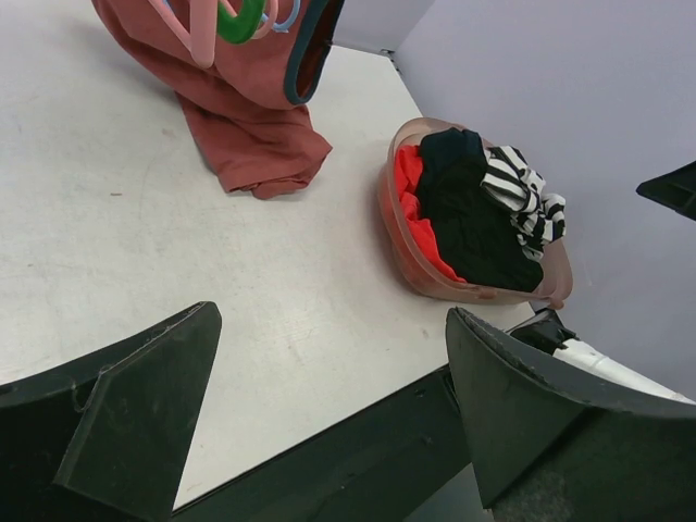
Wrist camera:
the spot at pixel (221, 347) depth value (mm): 487
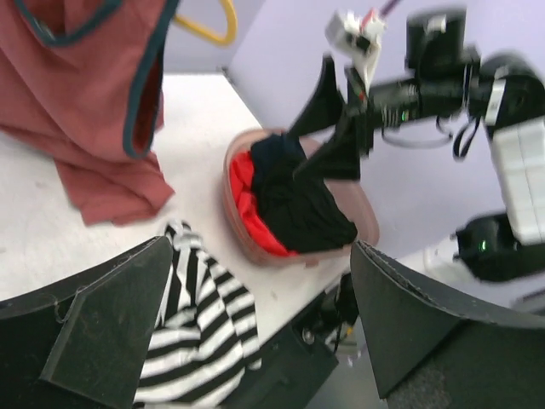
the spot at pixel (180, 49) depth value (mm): 902
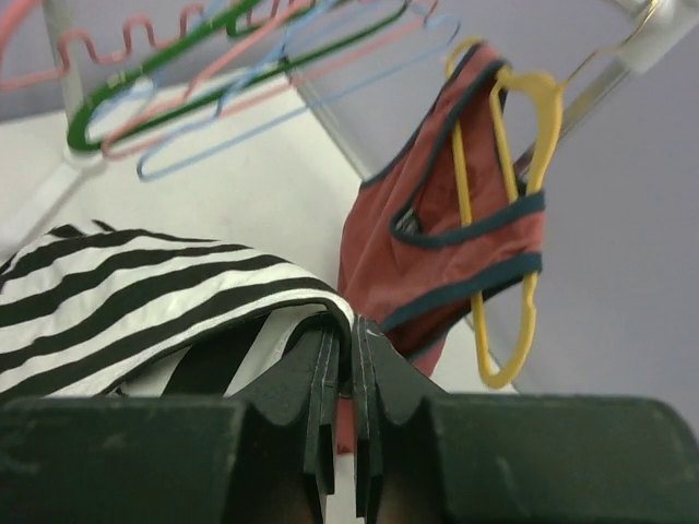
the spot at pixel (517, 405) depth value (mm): 32
